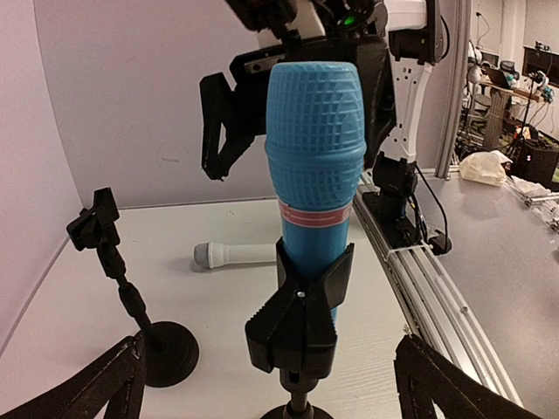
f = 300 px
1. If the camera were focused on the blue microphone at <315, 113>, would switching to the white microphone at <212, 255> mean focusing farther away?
yes
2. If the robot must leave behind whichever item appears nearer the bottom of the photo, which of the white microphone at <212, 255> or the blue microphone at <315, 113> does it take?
the blue microphone
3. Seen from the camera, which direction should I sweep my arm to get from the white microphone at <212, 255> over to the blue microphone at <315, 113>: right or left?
right
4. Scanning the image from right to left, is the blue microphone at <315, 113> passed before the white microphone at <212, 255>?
yes
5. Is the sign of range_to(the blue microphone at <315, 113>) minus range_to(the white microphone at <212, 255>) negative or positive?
negative
